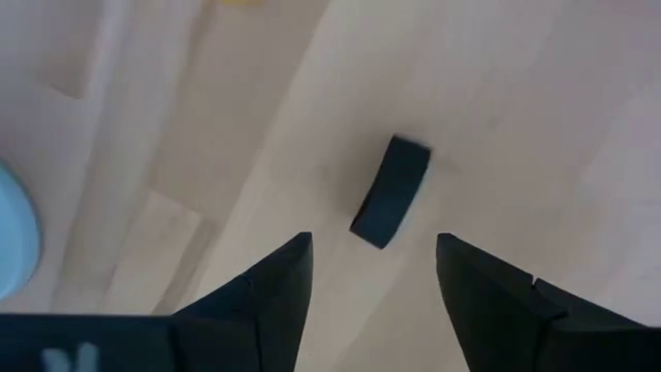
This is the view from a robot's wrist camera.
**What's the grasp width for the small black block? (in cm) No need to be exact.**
Around 2 centimeters

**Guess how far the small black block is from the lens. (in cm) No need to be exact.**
Around 16 centimeters

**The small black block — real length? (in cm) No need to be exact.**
Around 5 centimeters

